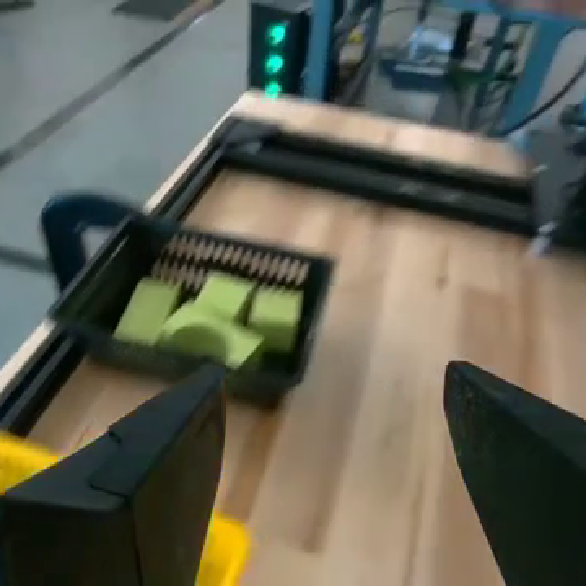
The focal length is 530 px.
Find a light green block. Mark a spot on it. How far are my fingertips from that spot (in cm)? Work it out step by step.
Where the fingertips would meet: at (343, 389), depth ≈ 11.0 cm
Light green block: at (275, 316), depth ≈ 35.1 cm
Forward = object depth - fingertip depth = 35.1 - 11.0 = 24.1 cm
Right of the fingertips ≈ -2.3 cm
Down from the fingertips ≈ -0.6 cm
Total distance = sqrt(forward^2 + right^2 + down^2) = sqrt(24.1^2 + (-2.3)^2 + (-0.6)^2) = 24.2 cm
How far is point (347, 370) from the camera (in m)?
0.366
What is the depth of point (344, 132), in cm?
60.4
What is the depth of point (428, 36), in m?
2.639
